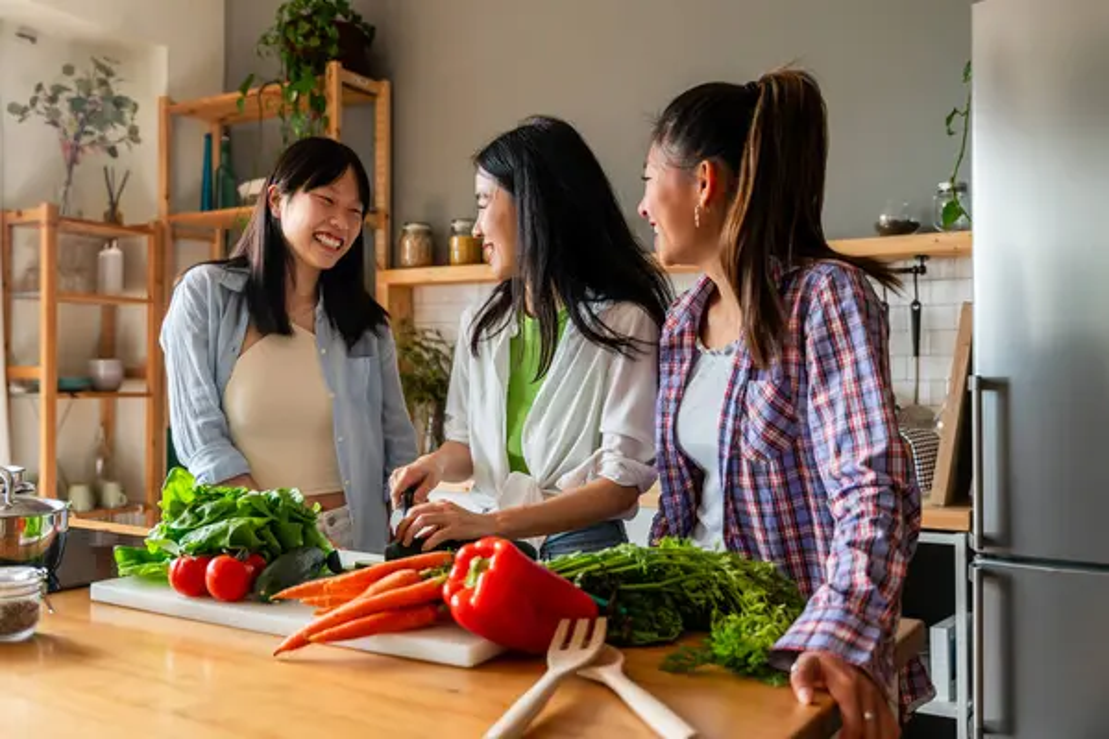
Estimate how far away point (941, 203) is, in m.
3.303
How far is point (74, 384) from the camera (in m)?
4.363
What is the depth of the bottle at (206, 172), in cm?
483.0
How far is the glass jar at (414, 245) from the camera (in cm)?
433.6
